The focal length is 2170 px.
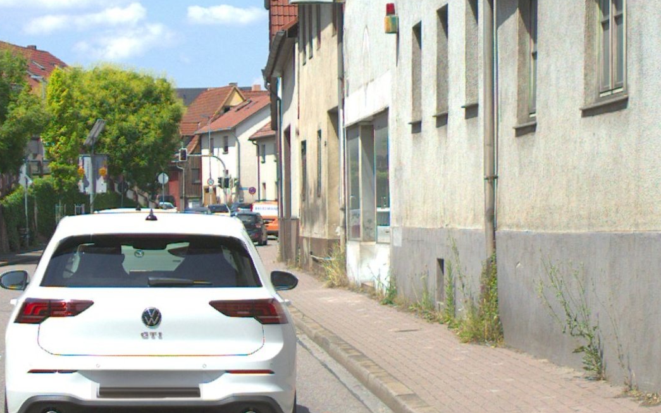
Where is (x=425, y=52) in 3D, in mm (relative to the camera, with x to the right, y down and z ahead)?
(1197, -1939, 27515)

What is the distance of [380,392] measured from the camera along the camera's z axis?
58.9 feet

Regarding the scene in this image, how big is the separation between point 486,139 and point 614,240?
6.77m

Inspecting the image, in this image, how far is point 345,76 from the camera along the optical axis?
3895 centimetres

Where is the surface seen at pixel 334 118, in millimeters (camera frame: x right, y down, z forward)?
(82, -1667, 41590)

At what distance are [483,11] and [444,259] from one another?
3.77m

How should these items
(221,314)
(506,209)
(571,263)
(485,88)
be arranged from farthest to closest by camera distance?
(485,88) → (506,209) → (571,263) → (221,314)

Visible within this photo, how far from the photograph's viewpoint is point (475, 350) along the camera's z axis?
20040mm

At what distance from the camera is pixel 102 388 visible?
1203cm

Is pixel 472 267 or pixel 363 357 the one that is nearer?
pixel 363 357

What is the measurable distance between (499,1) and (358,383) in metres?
4.63

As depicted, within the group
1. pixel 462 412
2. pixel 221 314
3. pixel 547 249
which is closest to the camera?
pixel 221 314

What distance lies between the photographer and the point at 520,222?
19.9 meters

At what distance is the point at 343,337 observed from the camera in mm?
23194

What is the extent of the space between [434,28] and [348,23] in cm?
1227

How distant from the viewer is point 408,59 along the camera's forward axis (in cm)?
2912

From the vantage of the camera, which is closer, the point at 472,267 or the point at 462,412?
the point at 462,412

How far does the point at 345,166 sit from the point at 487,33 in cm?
1668

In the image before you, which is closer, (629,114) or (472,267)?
(629,114)

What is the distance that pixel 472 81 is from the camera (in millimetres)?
23493

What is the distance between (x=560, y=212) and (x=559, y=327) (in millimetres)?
934

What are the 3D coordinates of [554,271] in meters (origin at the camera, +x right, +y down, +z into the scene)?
(1.85, 0.54, 18.07)

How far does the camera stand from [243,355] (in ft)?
39.8
